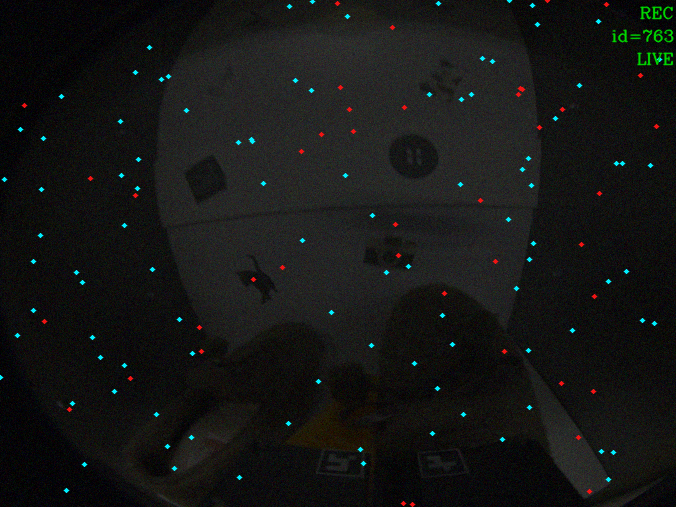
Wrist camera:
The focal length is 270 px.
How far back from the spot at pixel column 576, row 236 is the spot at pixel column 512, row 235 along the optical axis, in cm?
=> Roughly 6.1 cm
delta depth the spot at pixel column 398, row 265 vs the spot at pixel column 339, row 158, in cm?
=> Roughly 3.0 cm
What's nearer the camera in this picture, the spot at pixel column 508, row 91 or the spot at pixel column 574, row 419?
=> The spot at pixel column 574, row 419
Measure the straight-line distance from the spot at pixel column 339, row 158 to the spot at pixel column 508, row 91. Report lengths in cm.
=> Roughly 16.7 cm
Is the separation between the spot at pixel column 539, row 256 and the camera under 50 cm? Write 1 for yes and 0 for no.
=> 1
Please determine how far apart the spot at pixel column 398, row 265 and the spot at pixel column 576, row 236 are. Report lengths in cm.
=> Roughly 15.3 cm
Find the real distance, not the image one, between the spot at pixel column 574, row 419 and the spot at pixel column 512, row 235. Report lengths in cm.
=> Roughly 20.4 cm
